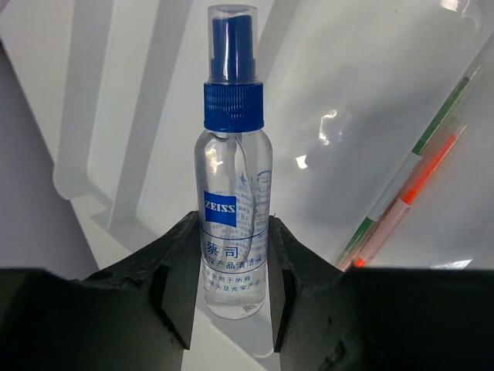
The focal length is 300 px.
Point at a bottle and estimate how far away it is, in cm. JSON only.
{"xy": [234, 151], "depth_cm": 10.9}
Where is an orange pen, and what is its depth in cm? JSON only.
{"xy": [402, 206], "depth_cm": 18.7}
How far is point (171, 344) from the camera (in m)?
0.089
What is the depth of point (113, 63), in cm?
27.1
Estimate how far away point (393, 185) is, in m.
0.185
